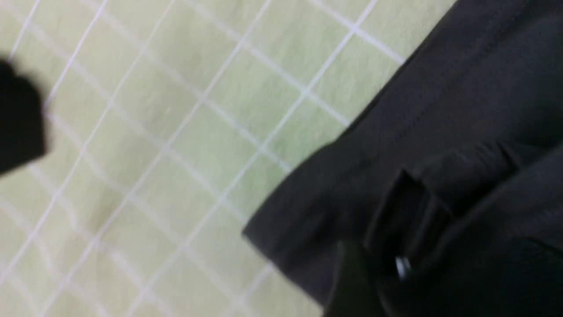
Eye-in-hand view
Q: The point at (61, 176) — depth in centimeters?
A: 28.5cm
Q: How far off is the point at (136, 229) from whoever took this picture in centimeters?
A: 26.2cm
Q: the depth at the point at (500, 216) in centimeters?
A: 17.2cm
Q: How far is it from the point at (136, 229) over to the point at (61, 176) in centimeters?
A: 7.4cm
